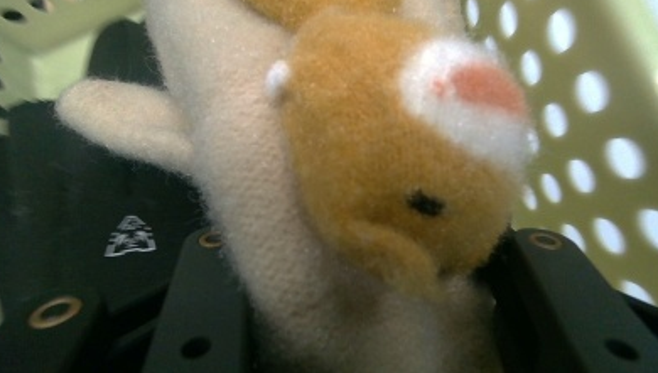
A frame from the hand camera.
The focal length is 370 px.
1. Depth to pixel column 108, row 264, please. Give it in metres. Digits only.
0.106
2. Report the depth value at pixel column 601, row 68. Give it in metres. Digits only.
0.072
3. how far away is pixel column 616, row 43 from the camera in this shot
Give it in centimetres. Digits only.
6.7
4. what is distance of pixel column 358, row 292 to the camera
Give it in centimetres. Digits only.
6.2
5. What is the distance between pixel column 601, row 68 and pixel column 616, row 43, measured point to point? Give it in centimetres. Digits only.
0.6
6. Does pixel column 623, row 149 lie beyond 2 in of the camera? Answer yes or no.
Yes
